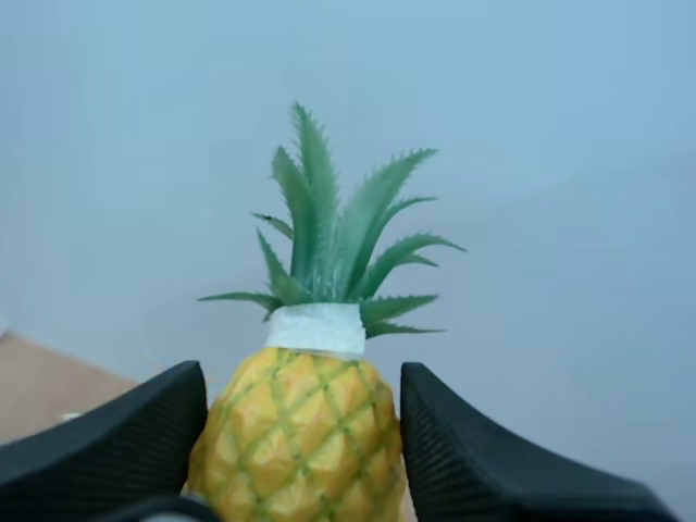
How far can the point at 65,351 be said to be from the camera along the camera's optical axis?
1.531 ft

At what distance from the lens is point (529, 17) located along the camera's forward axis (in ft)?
0.648

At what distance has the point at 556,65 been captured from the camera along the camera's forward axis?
0.672 feet

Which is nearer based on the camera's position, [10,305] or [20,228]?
[20,228]

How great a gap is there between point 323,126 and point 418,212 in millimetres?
78

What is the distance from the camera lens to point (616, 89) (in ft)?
0.669

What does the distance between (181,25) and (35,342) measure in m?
0.414

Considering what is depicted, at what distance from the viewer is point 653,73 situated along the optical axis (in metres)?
0.197

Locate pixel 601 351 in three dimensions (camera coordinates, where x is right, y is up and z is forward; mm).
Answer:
(171, -59, 284)

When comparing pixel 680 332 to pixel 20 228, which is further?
pixel 20 228

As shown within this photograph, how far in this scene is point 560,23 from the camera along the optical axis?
0.196m

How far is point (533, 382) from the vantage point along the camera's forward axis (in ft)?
1.029

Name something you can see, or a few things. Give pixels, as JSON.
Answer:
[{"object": "small yellow plastic pineapple", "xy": [296, 430]}]

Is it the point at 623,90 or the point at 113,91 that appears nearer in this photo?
the point at 623,90

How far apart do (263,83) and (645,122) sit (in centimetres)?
20.5

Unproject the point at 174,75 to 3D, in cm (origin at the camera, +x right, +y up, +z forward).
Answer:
(-10.9, 11.7, 25.8)

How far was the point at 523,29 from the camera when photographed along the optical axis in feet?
0.658

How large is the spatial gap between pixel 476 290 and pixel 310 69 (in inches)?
6.85
